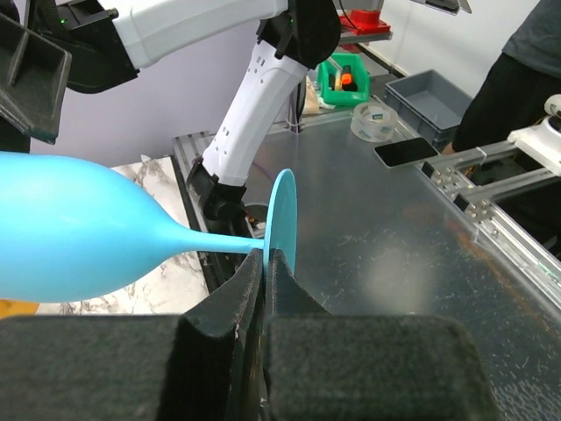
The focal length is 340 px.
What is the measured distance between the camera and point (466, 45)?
7.417 ft

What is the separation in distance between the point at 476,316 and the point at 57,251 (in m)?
0.590

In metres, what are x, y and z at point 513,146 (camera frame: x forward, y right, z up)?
(0.832, 0.563, 0.166)

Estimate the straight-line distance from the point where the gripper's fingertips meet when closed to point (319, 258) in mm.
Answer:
464

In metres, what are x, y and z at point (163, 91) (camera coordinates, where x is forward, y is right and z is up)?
(0.722, -0.254, 0.260)

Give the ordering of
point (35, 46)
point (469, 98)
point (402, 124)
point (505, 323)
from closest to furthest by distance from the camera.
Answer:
point (35, 46)
point (505, 323)
point (402, 124)
point (469, 98)

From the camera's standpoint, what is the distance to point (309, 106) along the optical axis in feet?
2.942

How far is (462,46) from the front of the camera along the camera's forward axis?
2.295 metres

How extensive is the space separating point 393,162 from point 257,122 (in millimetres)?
430

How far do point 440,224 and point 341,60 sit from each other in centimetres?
59.6

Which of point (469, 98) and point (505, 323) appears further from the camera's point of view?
point (469, 98)

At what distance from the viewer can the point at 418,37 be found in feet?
8.529

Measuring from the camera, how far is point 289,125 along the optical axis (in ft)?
2.834

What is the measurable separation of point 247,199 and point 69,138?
1.295 feet

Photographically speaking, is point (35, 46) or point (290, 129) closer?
point (35, 46)

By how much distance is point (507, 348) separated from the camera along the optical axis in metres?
0.513

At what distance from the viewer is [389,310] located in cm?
54.5

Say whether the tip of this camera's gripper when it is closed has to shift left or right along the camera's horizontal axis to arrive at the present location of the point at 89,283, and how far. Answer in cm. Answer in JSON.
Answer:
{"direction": "left", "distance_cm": 8.5}

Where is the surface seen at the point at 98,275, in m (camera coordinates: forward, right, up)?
(0.161, -0.087, -0.029)

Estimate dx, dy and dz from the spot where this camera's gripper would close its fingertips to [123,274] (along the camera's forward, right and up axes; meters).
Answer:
(0.017, -0.071, -0.010)

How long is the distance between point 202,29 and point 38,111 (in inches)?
8.52

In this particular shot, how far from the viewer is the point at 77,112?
680mm

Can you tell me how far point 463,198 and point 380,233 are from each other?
0.670ft

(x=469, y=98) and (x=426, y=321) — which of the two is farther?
(x=469, y=98)

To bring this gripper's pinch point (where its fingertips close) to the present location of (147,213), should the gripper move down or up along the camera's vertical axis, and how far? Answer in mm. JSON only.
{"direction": "up", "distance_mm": 19}

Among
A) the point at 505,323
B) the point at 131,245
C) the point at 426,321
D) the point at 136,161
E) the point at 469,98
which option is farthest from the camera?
the point at 469,98

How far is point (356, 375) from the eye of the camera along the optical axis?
3.0cm
